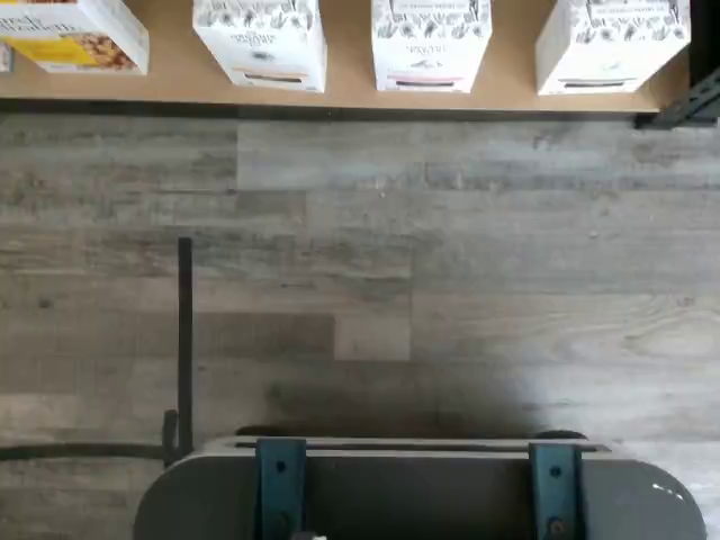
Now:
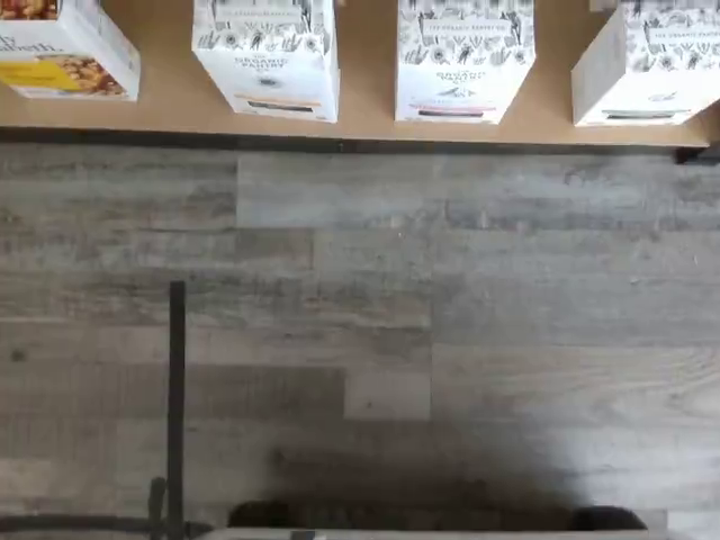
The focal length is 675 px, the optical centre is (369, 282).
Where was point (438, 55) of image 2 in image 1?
[406, 30]
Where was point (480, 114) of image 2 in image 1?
[451, 83]
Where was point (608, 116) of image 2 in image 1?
[565, 85]
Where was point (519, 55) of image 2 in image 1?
[477, 30]
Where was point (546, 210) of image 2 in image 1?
[515, 172]
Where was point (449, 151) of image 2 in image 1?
[427, 118]
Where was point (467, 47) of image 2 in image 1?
[431, 23]
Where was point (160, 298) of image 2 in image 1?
[169, 253]
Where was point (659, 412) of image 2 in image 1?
[615, 352]
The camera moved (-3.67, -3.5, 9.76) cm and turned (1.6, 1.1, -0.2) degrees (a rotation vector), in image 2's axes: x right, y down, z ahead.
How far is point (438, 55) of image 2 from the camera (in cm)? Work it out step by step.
Match in image 1: (406, 30)
Lens distortion: small
Without the rotation = (406, 30) rotated by (-1.6, -1.1, 0.2) degrees = (394, 52)
Parallax in x = 394 - 438 = -44 px
Pixels from centre = 394 - 369 = 25 px
Depth = (focal length · move right - pixels from centre · move ahead) / parallax = (675 · (-3.67) - 25 · 9.76) / (-44) = (-2477.25 - 244) / (-44) = -2721.25 / (-44) = 61.8 cm
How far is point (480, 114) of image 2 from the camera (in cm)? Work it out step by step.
Match in image 1: (451, 83)
Lens distortion: small
Without the rotation = (451, 83) rotated by (-1.6, -1.1, 0.2) degrees = (438, 104)
Parallax in x = 438 - 480 = -42 px
Pixels from centre = 438 - 369 = 69 px
Depth = (focal length · move right - pixels from centre · move ahead) / parallax = (675 · (-3.67) - 69 · 9.76) / (-42) = (-2477.25 - 673.44) / (-42) = -3150.69 / (-42) = 75.0 cm
